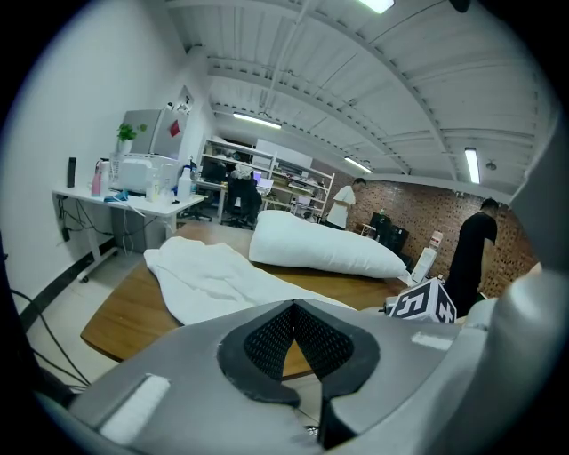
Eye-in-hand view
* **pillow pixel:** (x=320, y=250)
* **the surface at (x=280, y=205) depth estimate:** 4.1 m
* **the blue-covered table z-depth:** not in frame
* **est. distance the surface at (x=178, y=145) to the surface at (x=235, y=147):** 2.3 m
